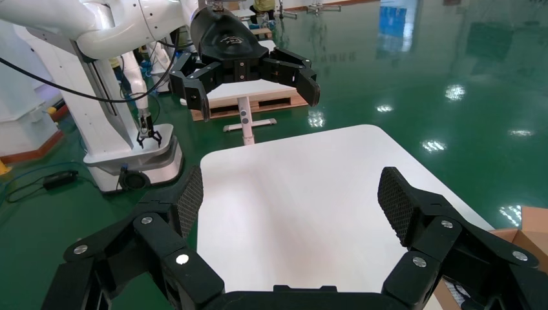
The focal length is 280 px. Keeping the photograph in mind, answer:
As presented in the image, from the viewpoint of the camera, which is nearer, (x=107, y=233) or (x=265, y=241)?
(x=107, y=233)

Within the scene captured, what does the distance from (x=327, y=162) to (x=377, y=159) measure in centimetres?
14.4

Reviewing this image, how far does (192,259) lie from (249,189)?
2.062 ft

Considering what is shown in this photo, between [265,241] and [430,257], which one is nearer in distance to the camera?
[430,257]

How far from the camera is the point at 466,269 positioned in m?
0.09

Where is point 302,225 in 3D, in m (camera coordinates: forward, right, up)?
(0.598, 0.056, -0.143)

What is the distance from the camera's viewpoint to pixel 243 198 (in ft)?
2.22

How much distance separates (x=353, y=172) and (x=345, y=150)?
10.8 cm

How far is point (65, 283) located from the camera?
74 mm

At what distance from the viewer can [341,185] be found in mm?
706

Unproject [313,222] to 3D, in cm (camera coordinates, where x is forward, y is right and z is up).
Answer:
(60.6, 8.0, -13.8)

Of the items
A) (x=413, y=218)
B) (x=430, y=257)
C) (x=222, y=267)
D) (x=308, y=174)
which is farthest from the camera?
(x=308, y=174)

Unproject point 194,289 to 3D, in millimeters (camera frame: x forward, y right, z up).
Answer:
(70, -20, -33)

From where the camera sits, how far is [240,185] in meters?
0.72

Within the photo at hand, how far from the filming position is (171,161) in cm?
84.8

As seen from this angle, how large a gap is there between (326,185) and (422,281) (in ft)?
2.11

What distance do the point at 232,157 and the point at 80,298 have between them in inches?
30.01

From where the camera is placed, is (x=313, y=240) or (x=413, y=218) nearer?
(x=413, y=218)

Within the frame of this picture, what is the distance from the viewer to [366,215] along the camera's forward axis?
0.62 m

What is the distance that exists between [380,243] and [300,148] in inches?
15.20

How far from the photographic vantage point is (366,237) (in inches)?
22.28

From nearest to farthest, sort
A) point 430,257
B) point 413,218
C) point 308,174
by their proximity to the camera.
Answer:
point 430,257 < point 413,218 < point 308,174

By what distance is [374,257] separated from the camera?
0.53 metres
